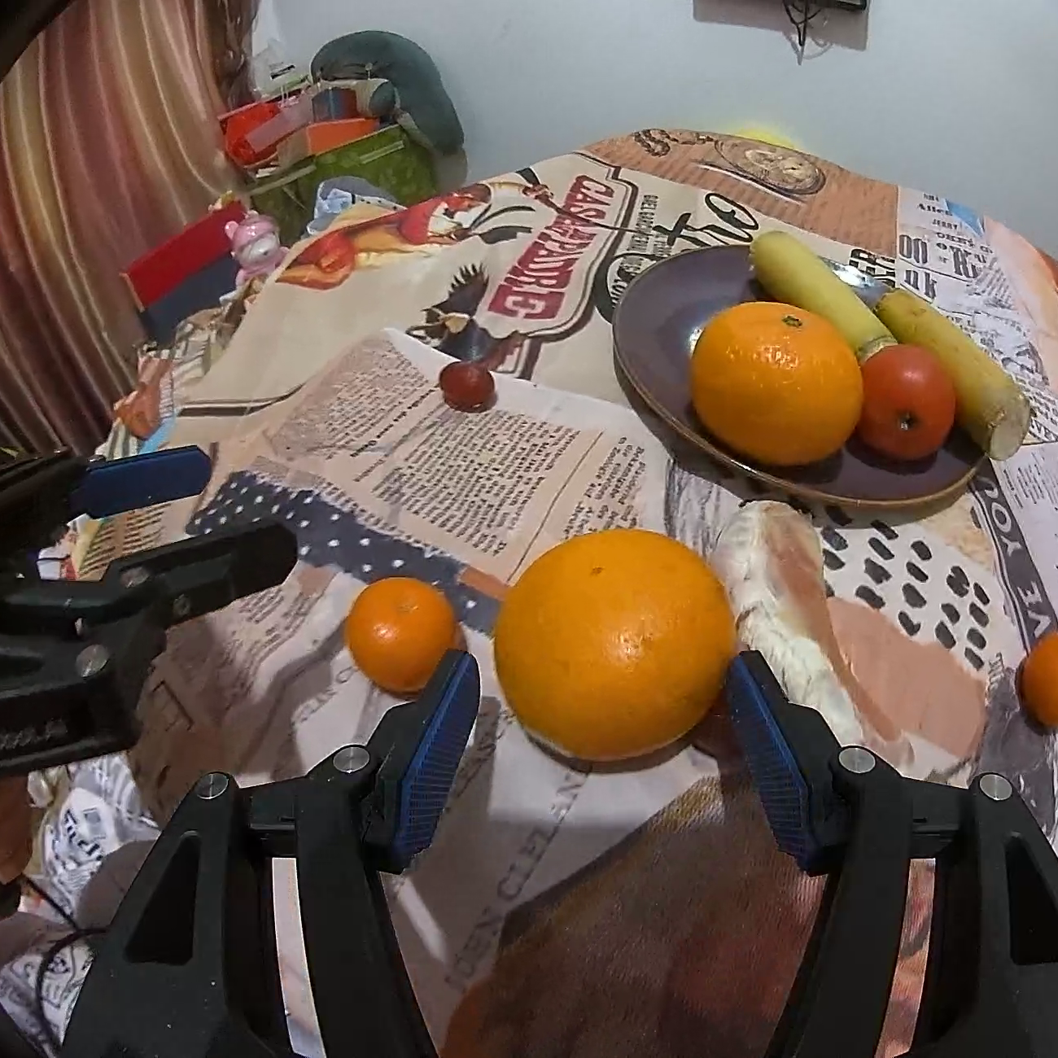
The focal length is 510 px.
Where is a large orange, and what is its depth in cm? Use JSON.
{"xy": [614, 642], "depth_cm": 10.5}
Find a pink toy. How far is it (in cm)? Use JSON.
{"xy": [256, 237], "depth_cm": 60.3}
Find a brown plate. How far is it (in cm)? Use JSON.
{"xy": [662, 318], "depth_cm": 23.2}
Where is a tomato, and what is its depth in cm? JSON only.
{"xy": [907, 400], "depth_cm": 16.4}
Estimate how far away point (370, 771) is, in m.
0.07
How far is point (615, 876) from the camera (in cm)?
10.7
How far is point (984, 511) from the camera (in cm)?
18.0
